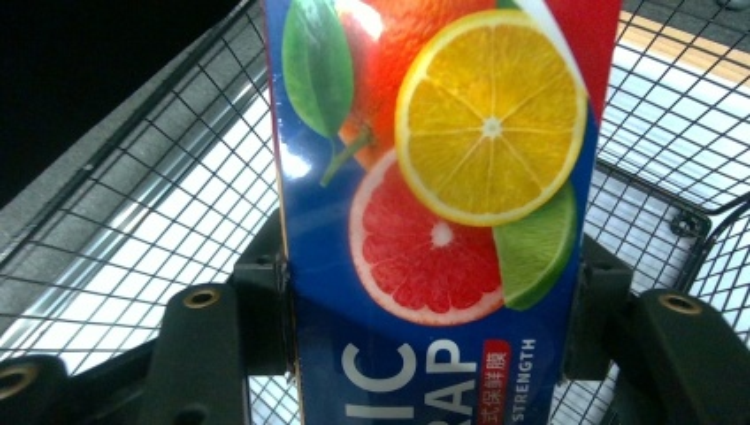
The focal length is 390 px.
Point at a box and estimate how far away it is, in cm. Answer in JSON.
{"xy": [439, 94], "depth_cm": 5.4}
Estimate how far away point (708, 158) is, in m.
0.245
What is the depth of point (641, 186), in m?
0.244
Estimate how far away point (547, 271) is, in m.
0.061
